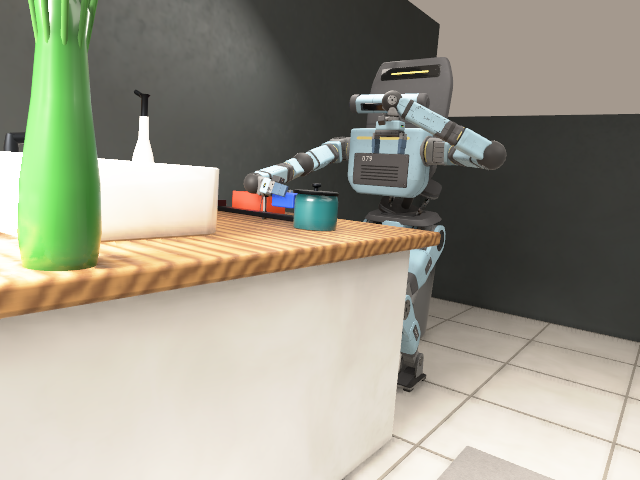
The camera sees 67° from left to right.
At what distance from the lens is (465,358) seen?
2858 mm

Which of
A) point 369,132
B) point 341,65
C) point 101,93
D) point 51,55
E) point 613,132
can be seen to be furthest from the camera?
point 613,132

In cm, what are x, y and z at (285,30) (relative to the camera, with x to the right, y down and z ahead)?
(-19.2, -116.6, 268.4)

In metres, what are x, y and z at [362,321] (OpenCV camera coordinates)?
(0.138, 0.265, 1.567)

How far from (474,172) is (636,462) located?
262.5 centimetres

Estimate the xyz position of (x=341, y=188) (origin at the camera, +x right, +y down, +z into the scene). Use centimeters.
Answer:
(14.9, -35.6, 333.6)

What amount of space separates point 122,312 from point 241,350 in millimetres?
338

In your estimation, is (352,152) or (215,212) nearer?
(215,212)

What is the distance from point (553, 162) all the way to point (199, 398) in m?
3.482

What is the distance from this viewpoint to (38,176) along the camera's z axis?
2.245 feet

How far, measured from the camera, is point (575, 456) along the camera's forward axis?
1868 millimetres

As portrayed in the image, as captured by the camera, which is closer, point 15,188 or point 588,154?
point 15,188

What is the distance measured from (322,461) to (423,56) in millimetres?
3500

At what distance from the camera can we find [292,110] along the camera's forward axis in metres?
2.821

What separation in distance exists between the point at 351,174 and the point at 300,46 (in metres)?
0.969

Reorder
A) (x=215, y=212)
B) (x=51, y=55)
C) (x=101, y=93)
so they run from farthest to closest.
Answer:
(x=101, y=93)
(x=215, y=212)
(x=51, y=55)

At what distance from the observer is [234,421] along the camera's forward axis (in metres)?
1.140

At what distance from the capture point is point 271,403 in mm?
1244

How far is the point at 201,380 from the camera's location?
3.407 ft

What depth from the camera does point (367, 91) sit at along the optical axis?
3.434m

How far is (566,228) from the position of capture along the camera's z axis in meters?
3.668

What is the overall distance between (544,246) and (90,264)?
12.096 ft

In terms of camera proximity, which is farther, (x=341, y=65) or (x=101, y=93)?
(x=341, y=65)
